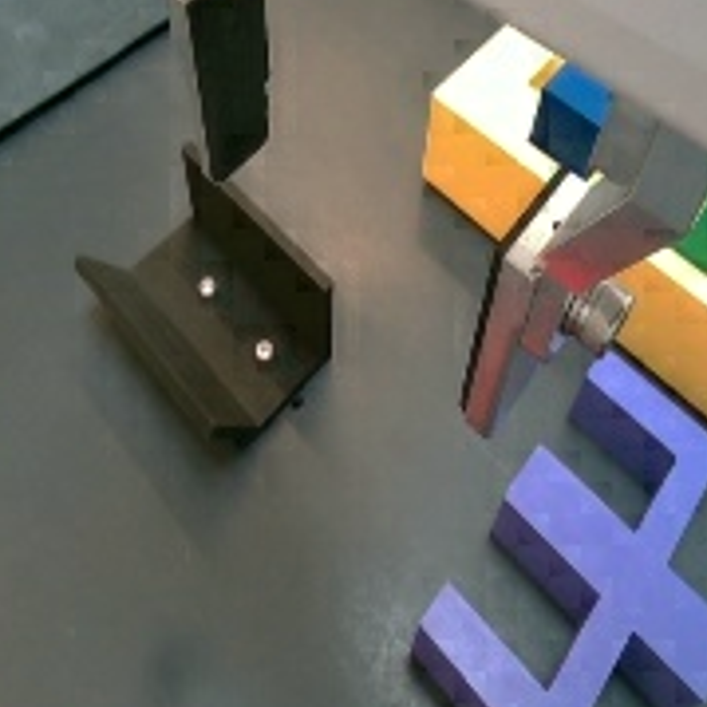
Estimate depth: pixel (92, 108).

44.9 centimeters

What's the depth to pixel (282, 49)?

48.9 centimeters

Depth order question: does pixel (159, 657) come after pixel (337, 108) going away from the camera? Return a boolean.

False

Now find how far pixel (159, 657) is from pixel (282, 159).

26.2 centimeters

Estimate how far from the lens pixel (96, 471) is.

31.9 centimeters

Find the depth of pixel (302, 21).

50.7 centimeters

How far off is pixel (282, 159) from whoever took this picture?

43.2 centimeters

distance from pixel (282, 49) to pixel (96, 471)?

29.5 centimeters

